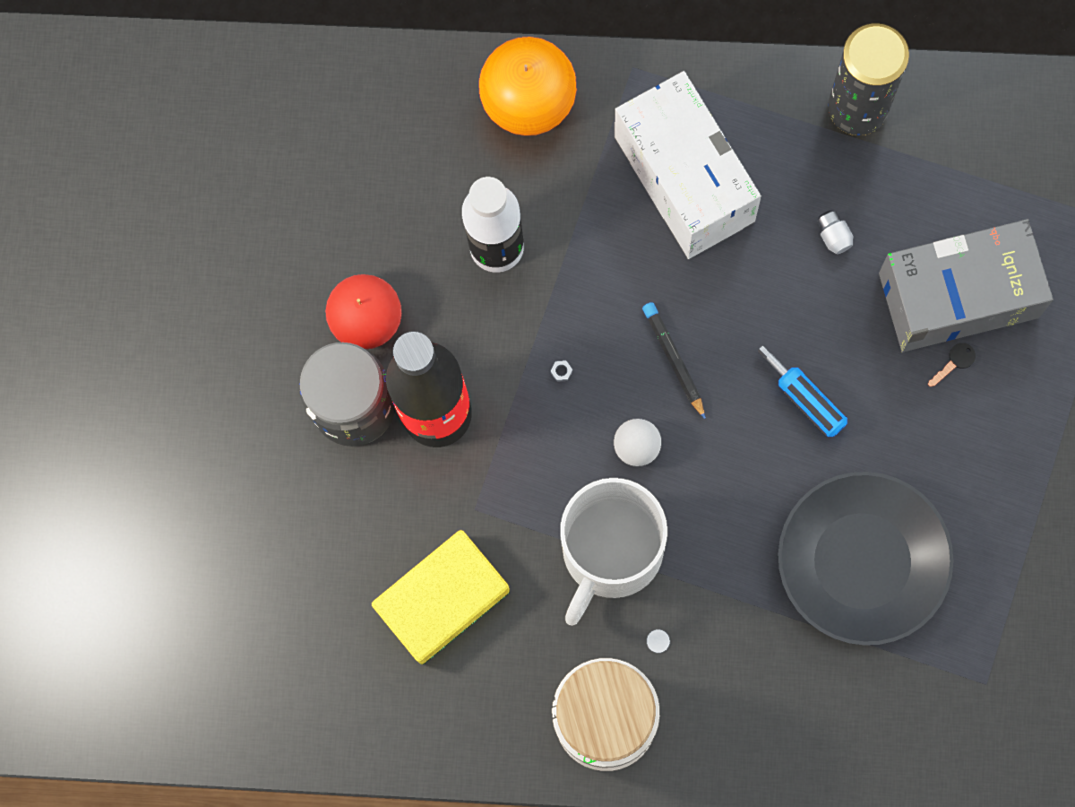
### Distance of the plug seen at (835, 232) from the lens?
1.82 metres

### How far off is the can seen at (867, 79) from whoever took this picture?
1.74 metres

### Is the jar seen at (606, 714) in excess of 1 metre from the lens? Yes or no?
yes

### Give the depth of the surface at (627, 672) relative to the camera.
1.66 metres

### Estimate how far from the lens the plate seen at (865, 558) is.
1.79 metres

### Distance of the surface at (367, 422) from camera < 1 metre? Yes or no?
no

